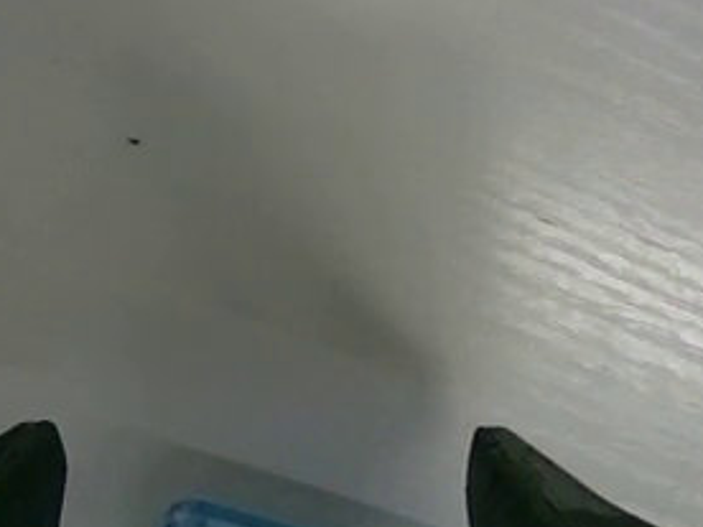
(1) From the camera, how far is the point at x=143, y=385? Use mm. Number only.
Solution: 161
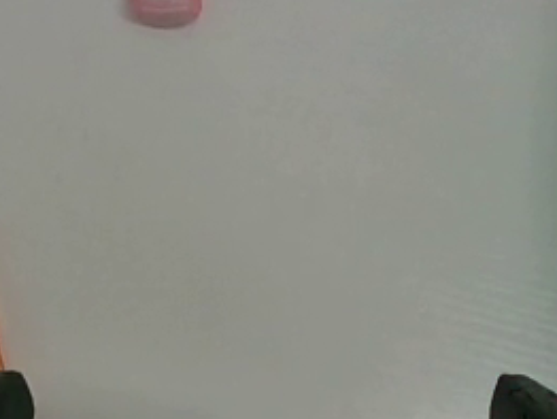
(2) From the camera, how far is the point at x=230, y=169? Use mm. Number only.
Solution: 310
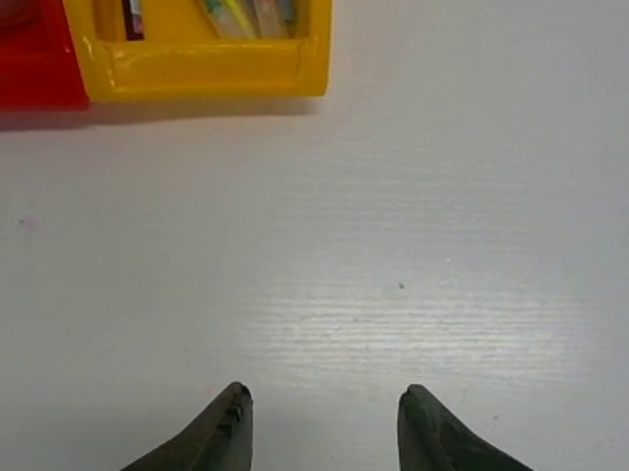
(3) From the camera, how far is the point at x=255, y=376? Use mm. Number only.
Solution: 325
